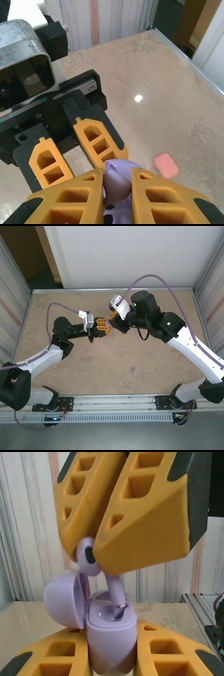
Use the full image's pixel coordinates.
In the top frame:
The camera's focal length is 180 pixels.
From the viewpoint of this photo, the table at (x=179, y=107) is 0.570 meters away.
From the viewpoint of this photo, the pink case at (x=166, y=165) is 0.444 meters away.
Taking depth into account, the table at (x=179, y=107) and the pink case at (x=166, y=165) are 0.204 meters apart.
The pink case at (x=166, y=165) measures 0.045 meters across.
